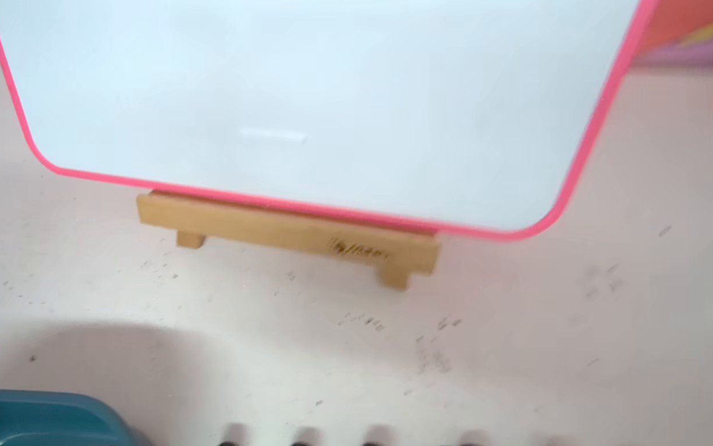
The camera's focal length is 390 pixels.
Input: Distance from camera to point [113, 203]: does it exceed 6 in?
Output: yes
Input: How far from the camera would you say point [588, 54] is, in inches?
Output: That's 8 in.
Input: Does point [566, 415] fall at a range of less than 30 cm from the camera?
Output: yes
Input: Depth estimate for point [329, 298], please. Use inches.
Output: The camera is 10 in from point [329, 298].
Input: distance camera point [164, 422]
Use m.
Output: Around 0.22 m.
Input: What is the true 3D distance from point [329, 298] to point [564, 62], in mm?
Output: I get 171 mm.
